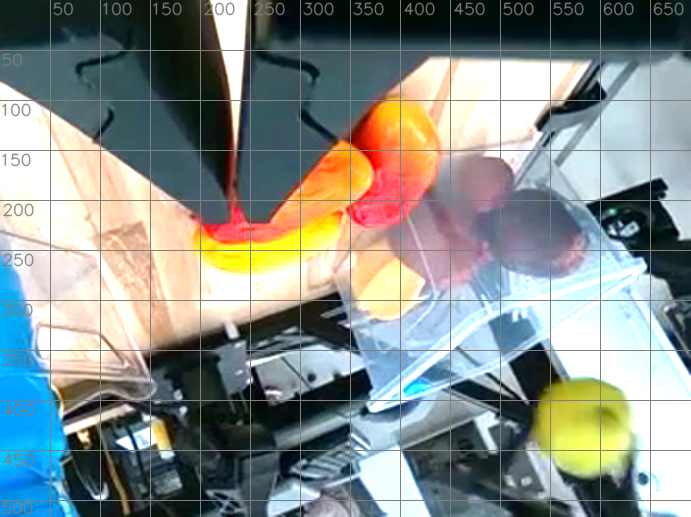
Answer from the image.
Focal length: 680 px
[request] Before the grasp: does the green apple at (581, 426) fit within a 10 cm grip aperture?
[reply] yes
